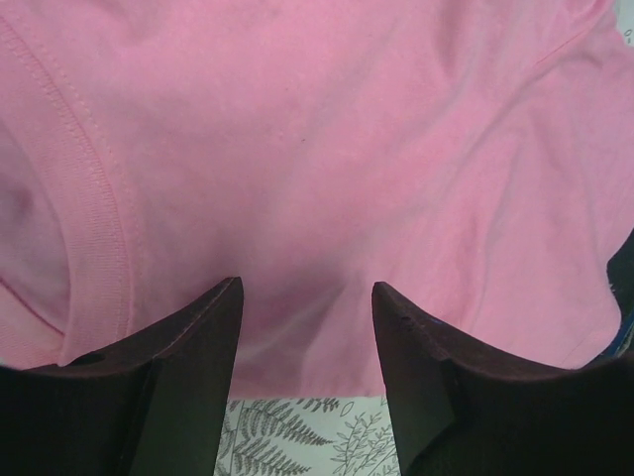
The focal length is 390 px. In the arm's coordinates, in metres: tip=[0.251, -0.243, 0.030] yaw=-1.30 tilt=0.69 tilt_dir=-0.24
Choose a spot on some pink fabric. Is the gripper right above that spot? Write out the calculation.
Pink fabric: at (318, 149)
Where the gripper would land: (299, 282)
Gap right in the picture ~ 0.007 m
Gap up in the picture ~ 0.051 m
Picture right, in the arm's axes = (cos(yaw), sin(yaw)) = (cos(-1.30), sin(-1.30)) = (0.267, -0.964)
Picture up, in the arm's axes = (-sin(yaw), cos(yaw)) = (0.964, 0.267)
Move = gap right * picture right + gap up * picture up = 0.007 * (0.267, -0.964) + 0.051 * (0.964, 0.267) = (0.051, 0.007) m
Target = tip + move = (0.251, -0.243) + (0.051, 0.007) = (0.302, -0.236) m
Length of the move = sqrt(0.051**2 + 0.007**2) = 0.051 m
Lined up (within 0.02 m)? 0.051 >= 0.02, so no
